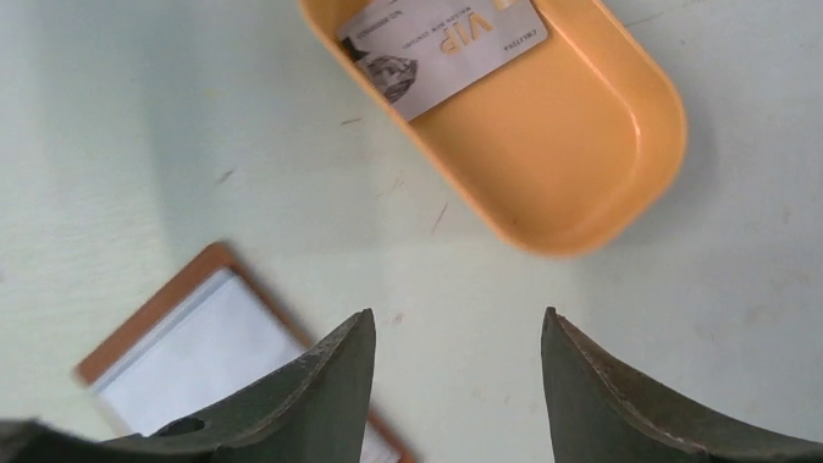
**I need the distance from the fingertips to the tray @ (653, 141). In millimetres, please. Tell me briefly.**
About 164 mm from the tray @ (653, 141).

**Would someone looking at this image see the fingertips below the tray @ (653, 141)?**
Yes.

